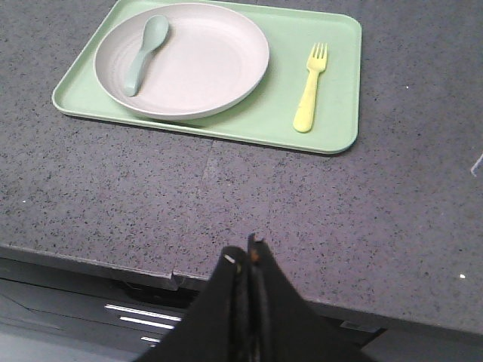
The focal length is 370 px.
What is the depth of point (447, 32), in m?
0.547
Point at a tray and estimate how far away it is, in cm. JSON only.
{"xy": [260, 120], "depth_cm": 45.3}
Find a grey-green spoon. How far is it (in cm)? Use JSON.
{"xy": [156, 26], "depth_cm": 53.4}
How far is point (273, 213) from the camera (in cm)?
38.2
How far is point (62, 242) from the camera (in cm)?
36.8
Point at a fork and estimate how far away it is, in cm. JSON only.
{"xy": [318, 56], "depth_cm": 51.8}
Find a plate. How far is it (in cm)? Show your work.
Position in the image: (210, 62)
Edges: (94, 71), (268, 52)
Size in the image = sqrt((268 - 94)**2 + (71 - 52)**2) = 175 px
Physical size ~ 22.2 cm
Depth = focal length * physical size / size in the image = 370 * 22.2 / 175 = 46.9 cm
